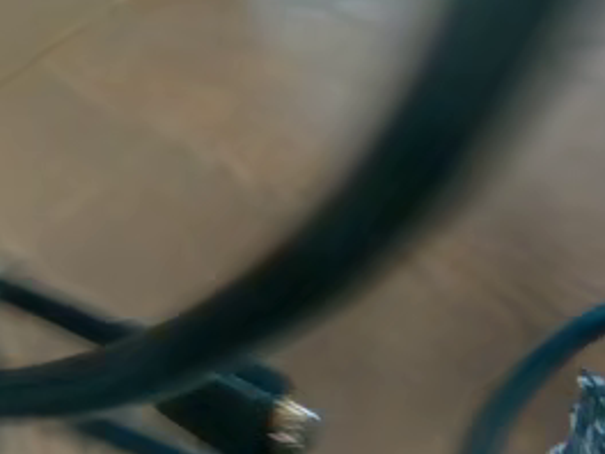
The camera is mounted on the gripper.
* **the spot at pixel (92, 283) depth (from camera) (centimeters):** 60
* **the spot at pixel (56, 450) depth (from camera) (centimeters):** 48
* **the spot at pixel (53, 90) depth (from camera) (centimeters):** 89
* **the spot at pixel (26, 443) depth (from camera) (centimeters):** 49
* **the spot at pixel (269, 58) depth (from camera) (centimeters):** 79
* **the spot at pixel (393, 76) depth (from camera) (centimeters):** 69
